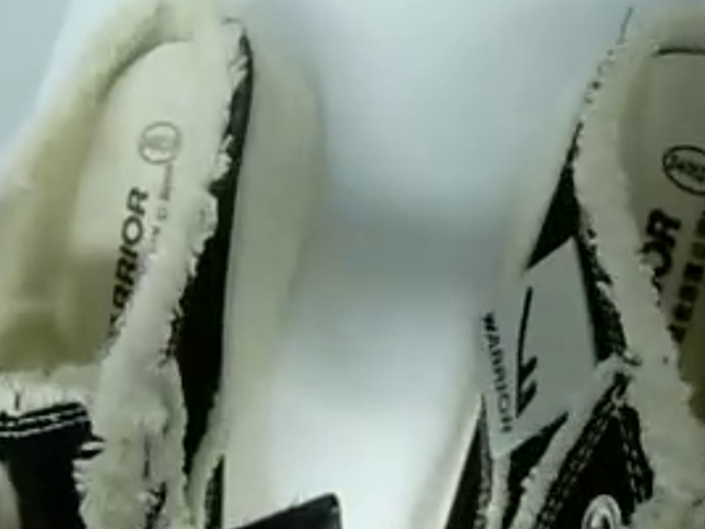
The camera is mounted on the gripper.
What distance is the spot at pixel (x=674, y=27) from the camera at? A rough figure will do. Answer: 5 inches
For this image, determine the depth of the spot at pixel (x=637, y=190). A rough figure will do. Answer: 5 inches
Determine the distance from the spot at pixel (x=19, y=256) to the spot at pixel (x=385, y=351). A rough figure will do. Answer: 4 inches
